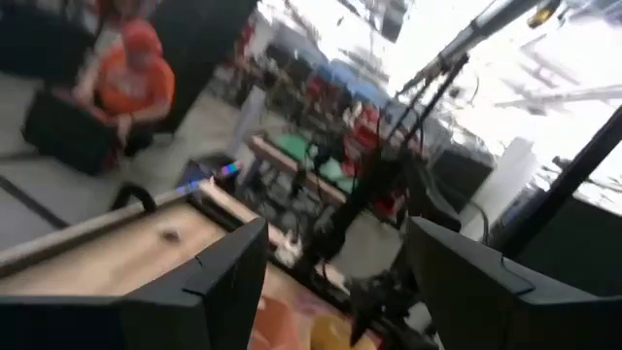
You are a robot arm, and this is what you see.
**How far is the blurred wooden table near (116,255) from where the picture was taken?**
0.57 metres

**What distance is the spot at pixel (52,103) from the camera at?**
1.99 metres

**Are the camera and the spot at pixel (21,98) separated by more than 1 metre? True or false?**
true

